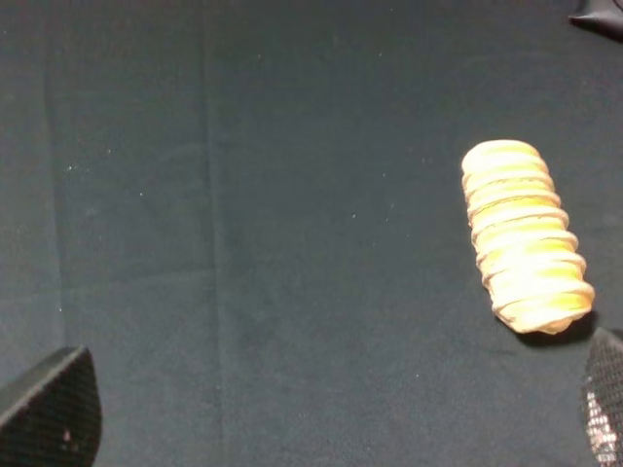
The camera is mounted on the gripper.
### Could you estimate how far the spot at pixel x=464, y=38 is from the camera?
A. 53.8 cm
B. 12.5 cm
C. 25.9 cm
A

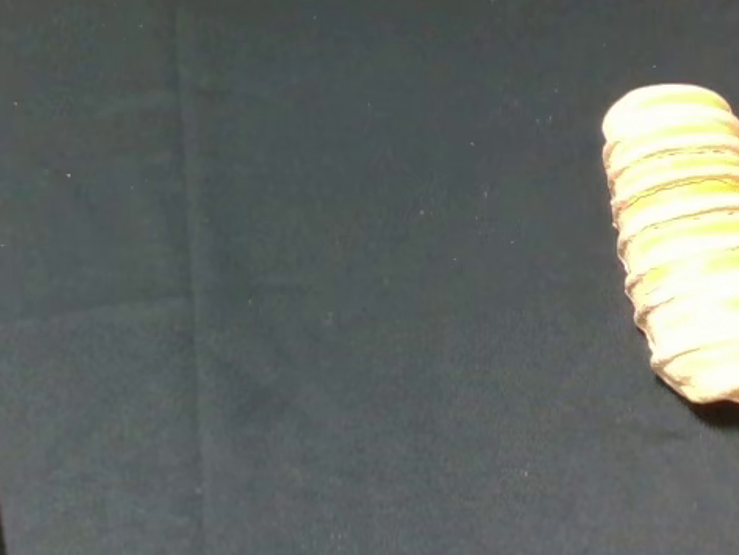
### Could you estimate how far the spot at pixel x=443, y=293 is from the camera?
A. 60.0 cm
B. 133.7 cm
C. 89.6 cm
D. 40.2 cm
D

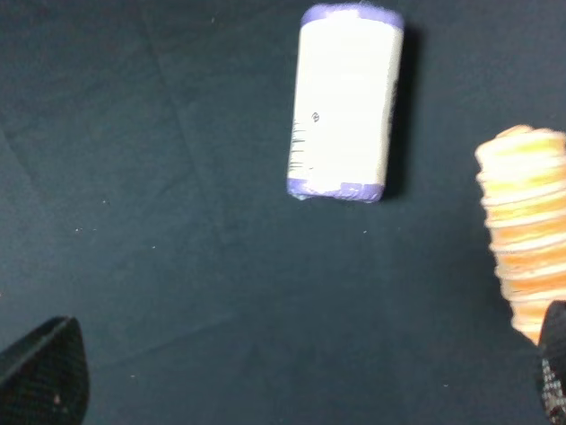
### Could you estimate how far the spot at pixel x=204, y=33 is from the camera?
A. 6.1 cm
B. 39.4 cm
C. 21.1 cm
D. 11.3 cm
B

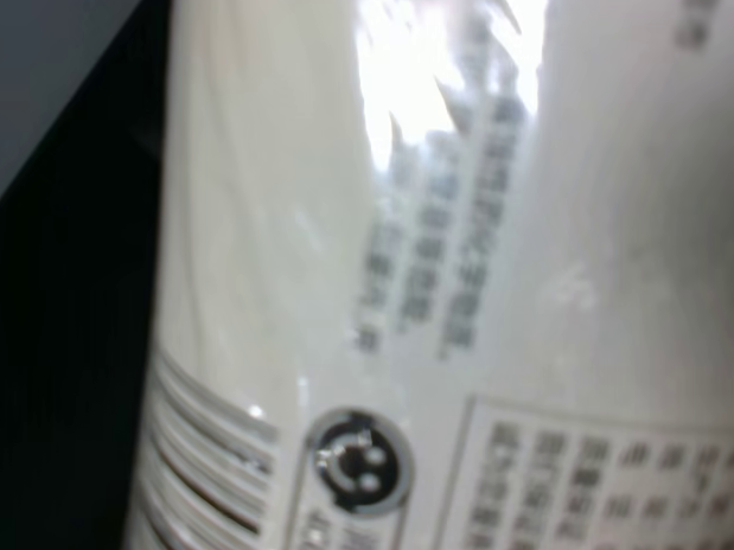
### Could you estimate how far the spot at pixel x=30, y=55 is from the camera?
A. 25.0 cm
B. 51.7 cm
B

